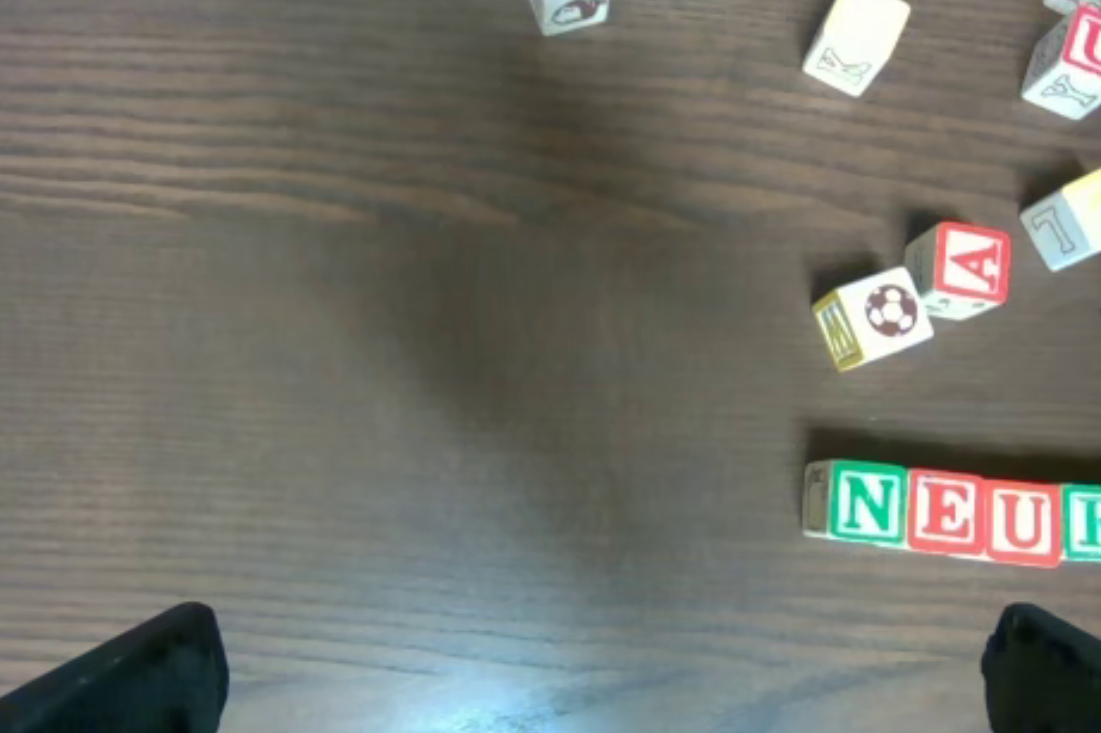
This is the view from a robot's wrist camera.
the red-faced cube at (944,493) width (real): 3 cm
the red-faced cube at (944,493) camera depth: 29 cm
